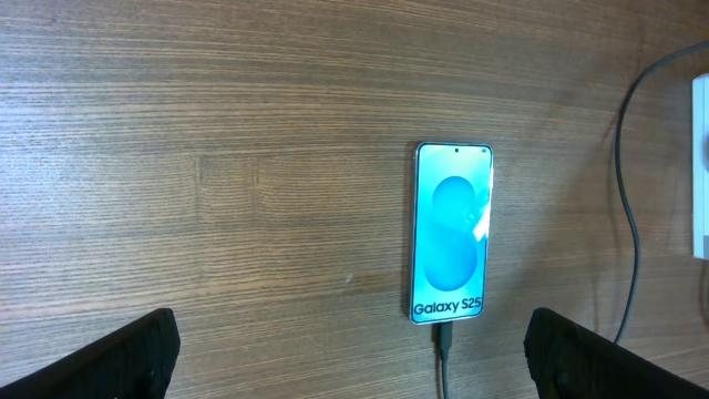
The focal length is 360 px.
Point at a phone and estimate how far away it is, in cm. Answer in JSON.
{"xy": [451, 165], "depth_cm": 28.7}
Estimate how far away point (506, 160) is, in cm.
31.5
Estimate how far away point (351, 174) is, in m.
0.270
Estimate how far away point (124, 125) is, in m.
0.220
